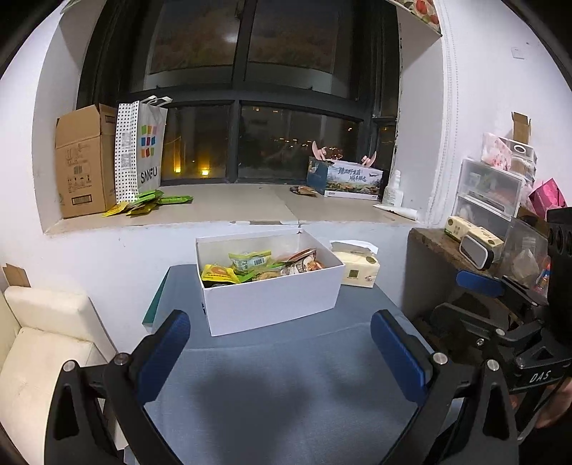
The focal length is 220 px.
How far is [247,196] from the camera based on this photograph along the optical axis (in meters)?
0.832

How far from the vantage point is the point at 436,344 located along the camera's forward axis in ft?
2.817

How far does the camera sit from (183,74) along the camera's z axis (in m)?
0.753

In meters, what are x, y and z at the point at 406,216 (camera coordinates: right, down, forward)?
(0.516, -0.131, 0.805)

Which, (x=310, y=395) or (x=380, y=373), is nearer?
(x=310, y=395)

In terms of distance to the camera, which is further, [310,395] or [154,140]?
[154,140]

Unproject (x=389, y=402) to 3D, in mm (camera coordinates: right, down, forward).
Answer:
(180, 261, 270)

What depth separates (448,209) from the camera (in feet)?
2.425

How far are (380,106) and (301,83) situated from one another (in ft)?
1.500

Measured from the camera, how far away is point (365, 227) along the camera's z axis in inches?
27.20

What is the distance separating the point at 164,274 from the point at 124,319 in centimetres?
29.9

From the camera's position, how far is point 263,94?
864mm

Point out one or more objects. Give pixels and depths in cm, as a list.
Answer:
- bag (141, 150): 68.1 cm
- table (286, 386): 30.8 cm
- printed box (345, 180): 92.5 cm
- sill (232, 204): 73.0 cm

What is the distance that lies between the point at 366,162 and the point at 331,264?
2.366 ft

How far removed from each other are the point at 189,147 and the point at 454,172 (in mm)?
1215

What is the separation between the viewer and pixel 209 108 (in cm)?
86.8

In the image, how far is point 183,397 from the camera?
0.850 feet

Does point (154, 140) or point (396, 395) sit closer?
point (396, 395)
